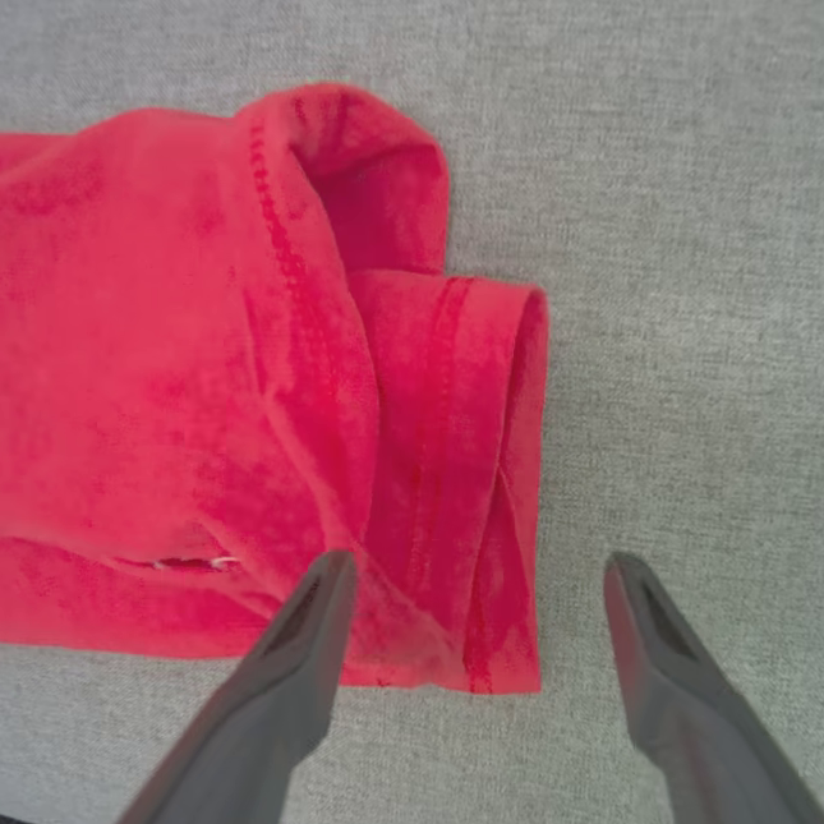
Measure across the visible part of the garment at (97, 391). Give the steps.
Physical size ≈ 12.9 cm
Edge pixels: (92, 649), (103, 122)
Apparent size = sqrt((103 - 92)^2 + (649 - 122)^2) = 527 px
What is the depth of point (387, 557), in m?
0.133
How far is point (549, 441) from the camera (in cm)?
14.7
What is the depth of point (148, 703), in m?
0.184
